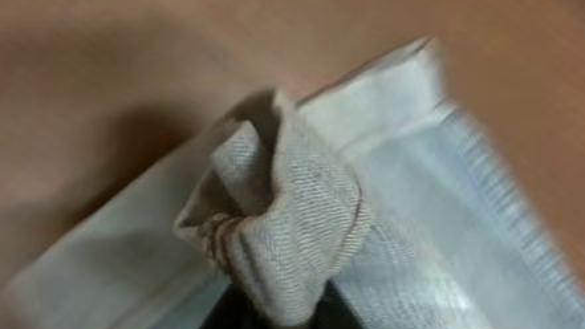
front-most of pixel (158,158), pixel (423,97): pixel (158,158)
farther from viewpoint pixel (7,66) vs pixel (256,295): pixel (7,66)
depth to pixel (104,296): 6.4 inches
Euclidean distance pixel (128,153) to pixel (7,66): 2.1 inches
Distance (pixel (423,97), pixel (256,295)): 6.3 inches
